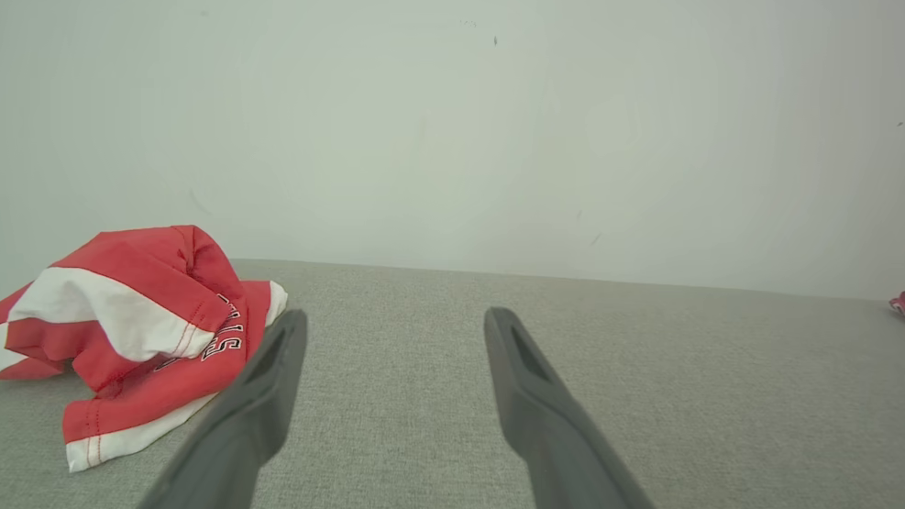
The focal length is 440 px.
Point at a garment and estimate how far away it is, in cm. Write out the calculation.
Position in the image: (138, 307)
Endpoints: (74, 251), (185, 420)
Size in pixels = √((185 − 74)² + (420 − 251)²) = 202 px
Real size ≈ 12.7 cm
Depth = focal length × real size / size in pixels = 440 × 12.7 / 202 = 27.7 cm
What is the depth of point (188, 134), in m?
0.594
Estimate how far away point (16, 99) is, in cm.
58.1
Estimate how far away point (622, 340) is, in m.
0.360
